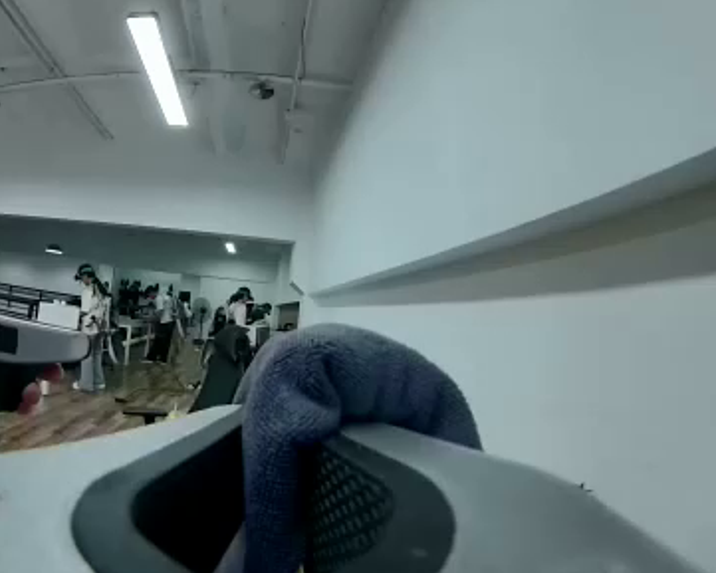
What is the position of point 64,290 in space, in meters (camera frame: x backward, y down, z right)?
(-2.972, 0.140, -4.069)

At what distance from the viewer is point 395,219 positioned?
1372mm

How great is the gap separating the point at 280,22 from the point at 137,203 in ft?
8.431

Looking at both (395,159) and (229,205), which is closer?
(395,159)

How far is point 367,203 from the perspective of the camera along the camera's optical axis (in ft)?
5.696

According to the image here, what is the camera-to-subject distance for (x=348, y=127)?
219.6cm

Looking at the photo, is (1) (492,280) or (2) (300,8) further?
(2) (300,8)

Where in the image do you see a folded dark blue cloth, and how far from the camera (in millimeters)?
(342, 375), 90 millimeters

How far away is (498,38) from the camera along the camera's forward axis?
69.9 centimetres

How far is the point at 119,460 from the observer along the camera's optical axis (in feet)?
0.172

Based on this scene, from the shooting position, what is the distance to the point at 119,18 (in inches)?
49.85

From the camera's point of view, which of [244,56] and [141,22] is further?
[244,56]

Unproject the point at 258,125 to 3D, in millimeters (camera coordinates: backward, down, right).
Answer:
(-2775, -1697, -978)

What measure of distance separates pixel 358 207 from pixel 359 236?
0.213m

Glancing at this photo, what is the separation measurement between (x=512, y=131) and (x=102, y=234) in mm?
4698

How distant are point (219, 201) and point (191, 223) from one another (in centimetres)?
42.0

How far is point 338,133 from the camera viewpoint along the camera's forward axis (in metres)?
2.498

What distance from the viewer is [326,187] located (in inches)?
111.80
